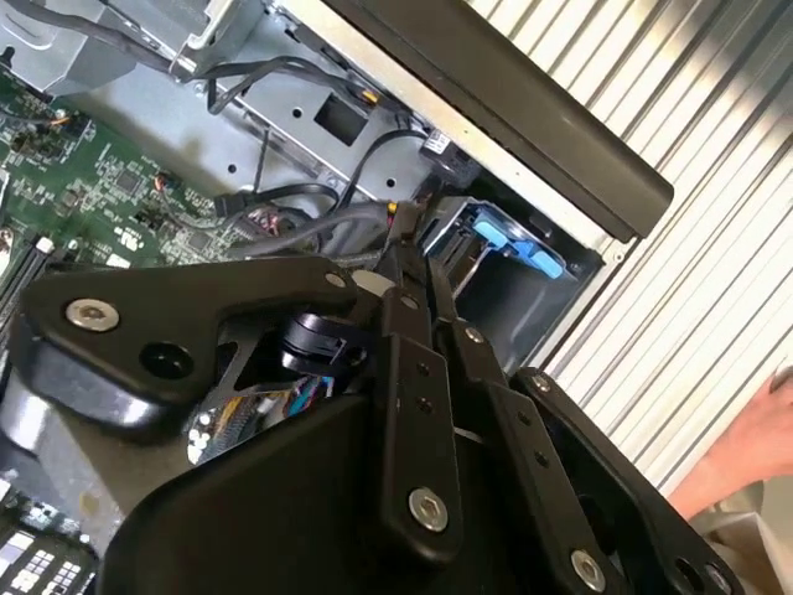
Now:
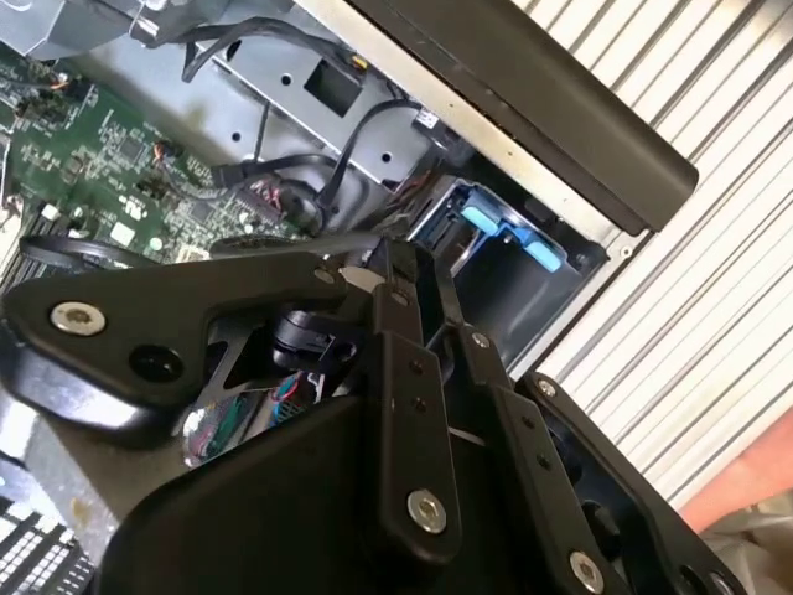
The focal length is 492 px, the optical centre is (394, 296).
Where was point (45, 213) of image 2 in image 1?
[39, 246]
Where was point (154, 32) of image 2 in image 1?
[192, 69]
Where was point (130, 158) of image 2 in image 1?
[127, 190]
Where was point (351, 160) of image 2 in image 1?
[358, 185]
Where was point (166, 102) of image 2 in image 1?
[163, 136]
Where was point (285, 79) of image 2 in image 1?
[296, 113]
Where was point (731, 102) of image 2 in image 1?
[677, 132]
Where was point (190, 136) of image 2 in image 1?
[186, 169]
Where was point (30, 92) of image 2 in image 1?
[26, 127]
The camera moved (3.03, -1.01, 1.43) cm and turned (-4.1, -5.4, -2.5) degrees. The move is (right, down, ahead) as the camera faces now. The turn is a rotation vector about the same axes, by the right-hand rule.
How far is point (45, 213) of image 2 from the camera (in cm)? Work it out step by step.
In image 1: (39, 246)
Lens distortion: small
With the camera's turn undone = (39, 246) rotated by (4.1, 5.4, 2.5) degrees = (105, 200)
Parallax in x = 105 − 45 = 60 px
Pixels from centre = 105 − 394 = -289 px
Depth = (focal length × move right − pixels from centre × move ahead) ÷ parallax = (492 × 3.03 − (-289) × 1.43) ÷ 60 = (1490.76 − (-413.27)) ÷ 60 = 1904.03 ÷ 60 = 31.7 cm
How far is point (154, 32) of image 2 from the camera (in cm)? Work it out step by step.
In image 1: (192, 69)
Lens distortion: small
With the camera's turn undone = (192, 69) rotated by (4.1, 5.4, 2.5) degrees = (249, 25)
Parallax in x = 249 − 154 = 95 px
Pixels from centre = 249 − 394 = -145 px
Depth = (focal length × move right − pixels from centre × move ahead) ÷ parallax = (492 × 3.03 − (-145) × 1.43) ÷ 95 = (1490.76 − (-207.35)) ÷ 95 = 1698.11 ÷ 95 = 17.9 cm
